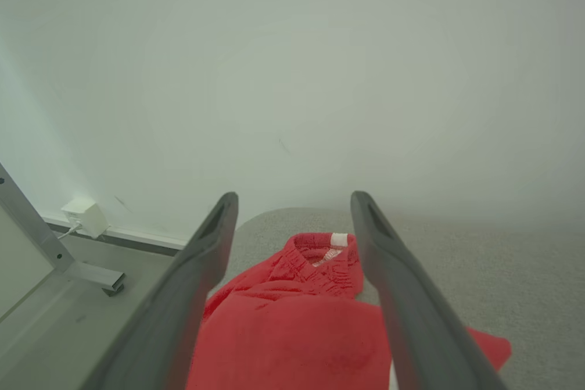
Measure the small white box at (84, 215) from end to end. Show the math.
True size: about 11.1 cm
Opposite edges: (74, 199), (98, 236)
Size in pixels = sqrt((98 - 74)^2 + (236 - 199)^2) = 44 px
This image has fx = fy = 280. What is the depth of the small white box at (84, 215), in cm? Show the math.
Distance = focal length * true size / size in pixels = 280 * 11.1 / 44 = 70.6 cm
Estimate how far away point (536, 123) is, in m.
0.34
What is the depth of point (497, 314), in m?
0.23
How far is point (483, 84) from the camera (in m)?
0.34
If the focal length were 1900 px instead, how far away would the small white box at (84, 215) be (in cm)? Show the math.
Distance = focal length * true size / size in pixels = 1900 * 11.1 / 44 = 479.3 cm
